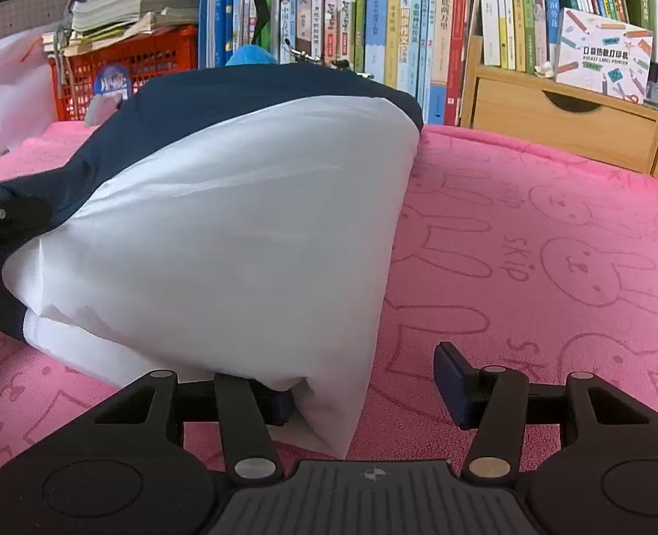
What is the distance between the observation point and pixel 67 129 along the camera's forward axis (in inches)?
21.42

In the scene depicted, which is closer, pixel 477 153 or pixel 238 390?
pixel 238 390

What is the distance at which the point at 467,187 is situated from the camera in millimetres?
319

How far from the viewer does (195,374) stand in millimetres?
99

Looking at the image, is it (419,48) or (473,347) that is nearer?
(473,347)

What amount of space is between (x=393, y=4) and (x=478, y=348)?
0.435 m

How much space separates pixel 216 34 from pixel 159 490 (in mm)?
550

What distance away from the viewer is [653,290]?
0.662 ft

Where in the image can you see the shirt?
(238, 221)

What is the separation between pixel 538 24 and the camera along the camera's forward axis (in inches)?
14.91

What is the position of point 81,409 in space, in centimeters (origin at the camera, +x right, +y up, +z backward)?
(-11.2, -6.3, -14.6)

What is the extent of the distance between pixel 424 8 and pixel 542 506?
0.504 metres

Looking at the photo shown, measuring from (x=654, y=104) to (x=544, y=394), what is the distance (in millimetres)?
474

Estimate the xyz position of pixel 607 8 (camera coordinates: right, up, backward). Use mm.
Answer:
(336, 324, -329)

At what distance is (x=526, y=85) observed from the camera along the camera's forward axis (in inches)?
14.76

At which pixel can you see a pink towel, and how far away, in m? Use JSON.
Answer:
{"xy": [604, 263], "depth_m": 0.229}

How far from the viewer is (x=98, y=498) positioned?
46 millimetres

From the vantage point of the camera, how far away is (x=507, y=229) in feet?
0.868

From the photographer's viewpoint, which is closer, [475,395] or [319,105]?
[475,395]
